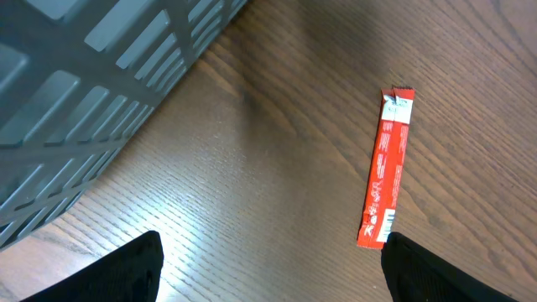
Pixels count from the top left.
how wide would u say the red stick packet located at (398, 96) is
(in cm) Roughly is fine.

3 centimetres

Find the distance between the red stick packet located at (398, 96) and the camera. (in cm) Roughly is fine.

26 centimetres

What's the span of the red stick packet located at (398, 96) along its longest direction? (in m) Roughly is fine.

0.16 metres

